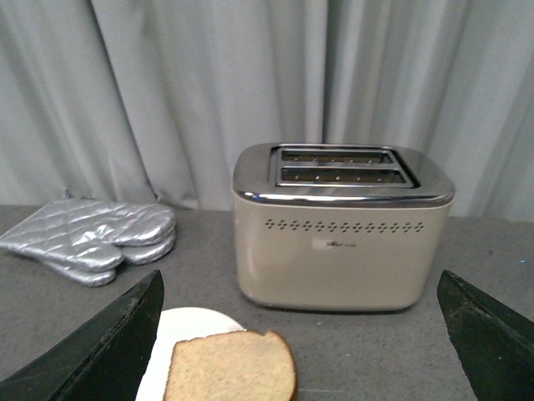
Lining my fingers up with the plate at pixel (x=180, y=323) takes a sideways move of 11.7 centimetres left.
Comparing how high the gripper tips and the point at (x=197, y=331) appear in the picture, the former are higher.
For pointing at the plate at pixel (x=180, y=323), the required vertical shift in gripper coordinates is down.
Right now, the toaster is 25.7 centimetres from the gripper tips.
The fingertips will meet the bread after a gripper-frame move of 4.1 centimetres left, 25.2 centimetres down and 14.1 centimetres forward.
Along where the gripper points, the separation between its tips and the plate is 20.6 centimetres.
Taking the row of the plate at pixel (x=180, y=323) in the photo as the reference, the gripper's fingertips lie above it.
